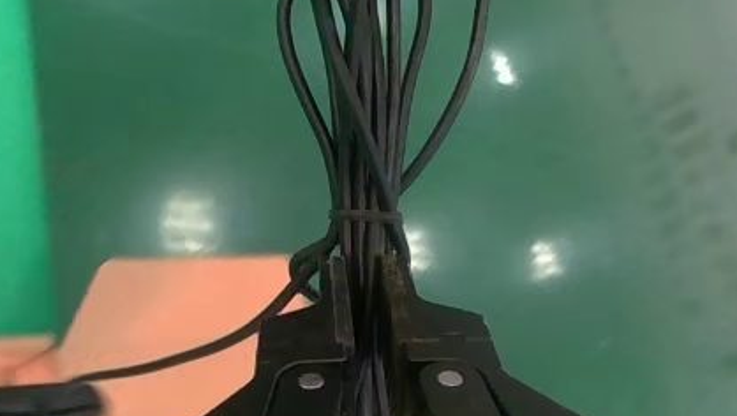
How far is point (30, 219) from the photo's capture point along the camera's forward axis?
48.3cm

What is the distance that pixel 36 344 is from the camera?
396 mm

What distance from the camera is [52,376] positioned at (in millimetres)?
402

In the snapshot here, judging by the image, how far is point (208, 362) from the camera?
0.47 meters
